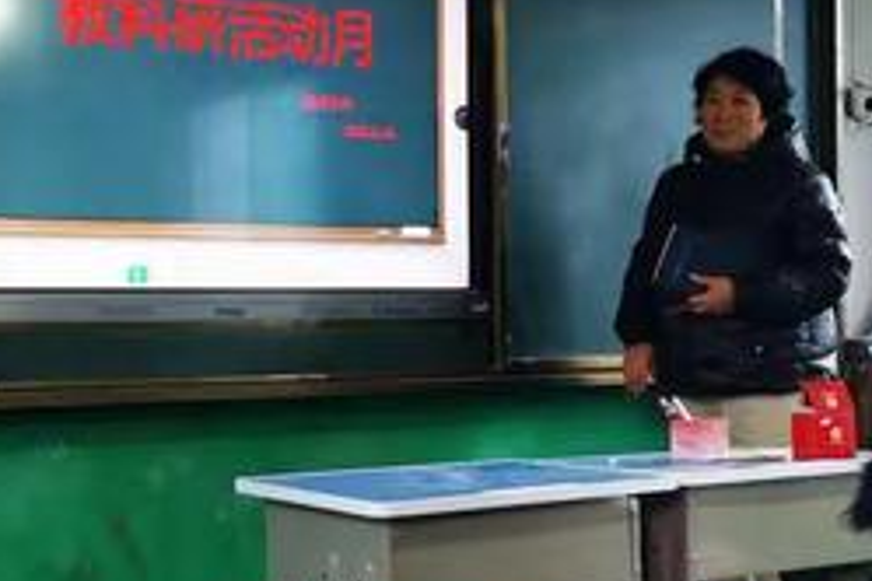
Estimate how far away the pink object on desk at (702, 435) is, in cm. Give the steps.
Edges: (668, 437), (729, 438)
Actual size ≈ 12.3 cm
Size in the image = √((729 - 668)² + (438 - 437)²) = 61 px
Focal length ≈ 1650 px
Depth = focal length · actual size / size in the image = 1650 · 12.3 / 61 = 332.7 cm
